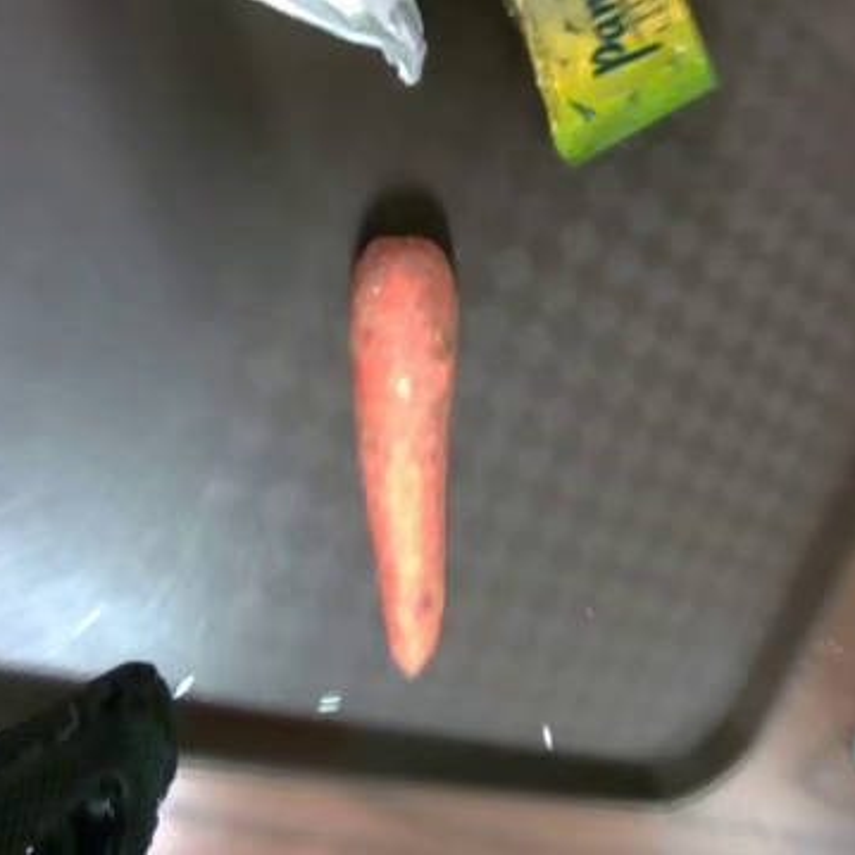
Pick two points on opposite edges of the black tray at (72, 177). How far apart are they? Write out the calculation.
Actual span ≈ 22.0 cm
Opposite edges: (383, 65), (383, 770)
Apparent span = 770 - 65 = 705 px
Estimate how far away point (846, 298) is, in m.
0.298
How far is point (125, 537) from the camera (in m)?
0.208
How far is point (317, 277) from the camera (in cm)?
21.1
